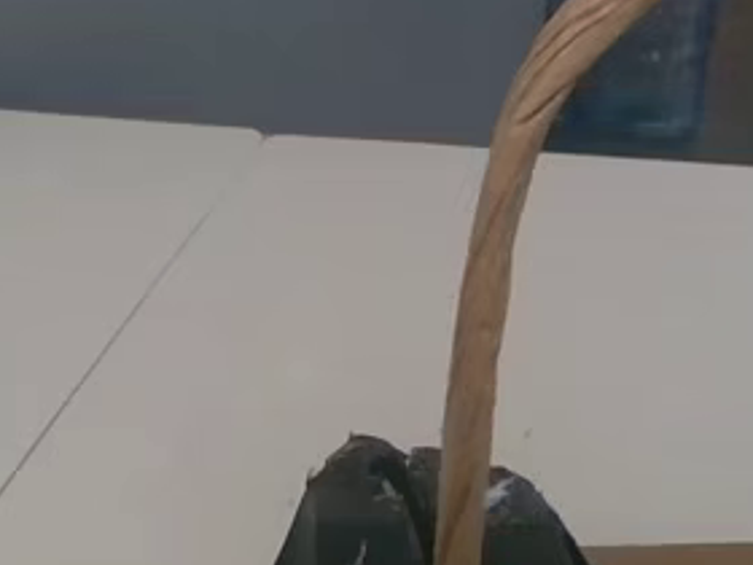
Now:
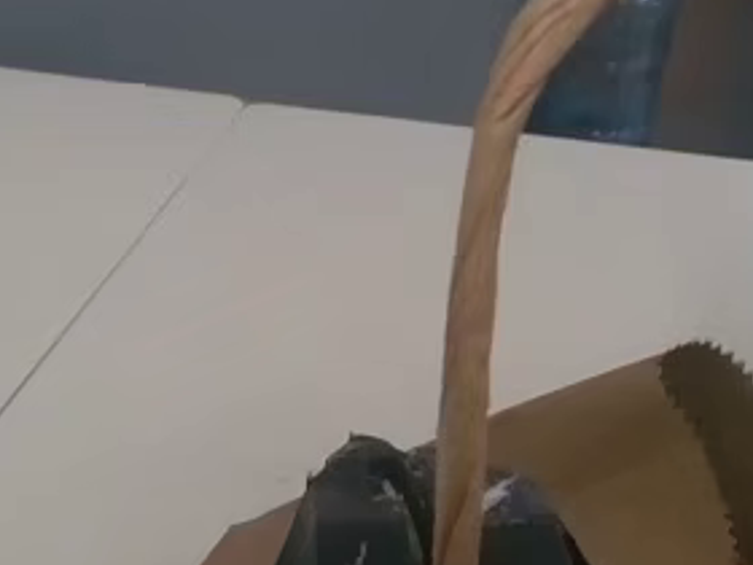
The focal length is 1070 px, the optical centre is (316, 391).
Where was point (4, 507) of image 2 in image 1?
[37, 541]
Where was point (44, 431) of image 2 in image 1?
[74, 468]
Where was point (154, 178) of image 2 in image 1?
[179, 216]
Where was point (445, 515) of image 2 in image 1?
on the gripper
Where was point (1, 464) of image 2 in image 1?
[35, 500]
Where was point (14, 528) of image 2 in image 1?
[47, 561]
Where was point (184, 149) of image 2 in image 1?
[208, 185]
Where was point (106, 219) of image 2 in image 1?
[133, 258]
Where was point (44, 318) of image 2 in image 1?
[75, 359]
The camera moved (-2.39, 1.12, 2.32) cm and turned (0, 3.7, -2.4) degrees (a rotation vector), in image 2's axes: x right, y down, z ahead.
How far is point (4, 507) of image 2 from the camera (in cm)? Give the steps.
Same point in image 1: (37, 541)
Lens distortion: small
With the camera's turn undone = (37, 541) rotated by (0, -3.7, 2.4) degrees = (-44, 530)
Disparity in x = -44 - 4 = -48 px
Pixels from centre = -44 - 316 = -360 px
Depth = (focal length * move right - pixels from centre * move ahead) / disparity = (1070 * (-2.39) - (-360) * 2.32) / (-48) = (-2557.3 - (-835.2)) / (-48) = -1722.1 / (-48) = 35.9 cm
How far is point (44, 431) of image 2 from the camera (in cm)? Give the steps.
Same point in image 1: (74, 468)
Lens distortion: small
With the camera's turn undone = (74, 468) rotated by (0, -3.7, 2.4) degrees = (-3, 457)
Disparity in x = -3 - 44 = -47 px
Pixels from centre = -3 - 316 = -319 px
Depth = (focal length * move right - pixels from centre * move ahead) / disparity = (1070 * (-2.39) - (-319) * 2.32) / (-47) = (-2557.3 - (-740.08)) / (-47) = -1817.22 / (-47) = 38.7 cm
